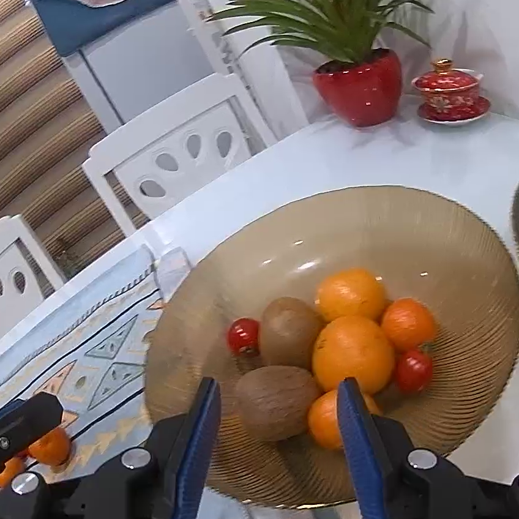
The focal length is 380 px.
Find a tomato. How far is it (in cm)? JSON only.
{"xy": [413, 372], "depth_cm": 22.6}
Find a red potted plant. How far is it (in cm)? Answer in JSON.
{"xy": [335, 7], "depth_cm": 43.2}
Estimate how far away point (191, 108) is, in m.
0.682
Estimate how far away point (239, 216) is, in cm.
52.7
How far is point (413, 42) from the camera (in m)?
0.529
